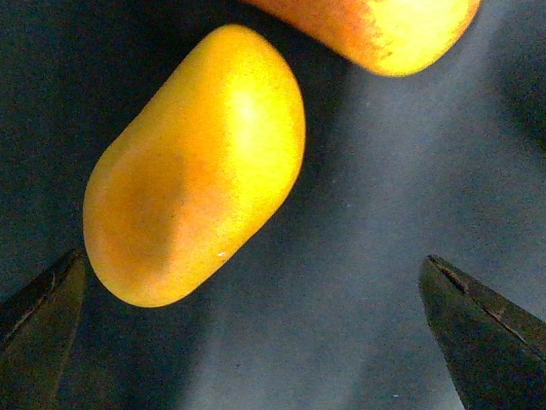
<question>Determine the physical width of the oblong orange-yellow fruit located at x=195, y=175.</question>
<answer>5.9 cm</answer>
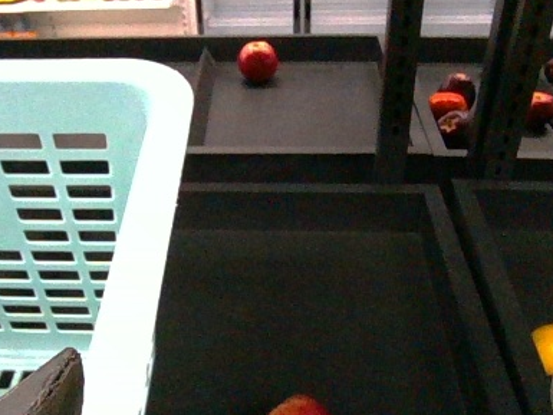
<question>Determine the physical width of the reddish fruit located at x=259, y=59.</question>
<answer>9.8 cm</answer>
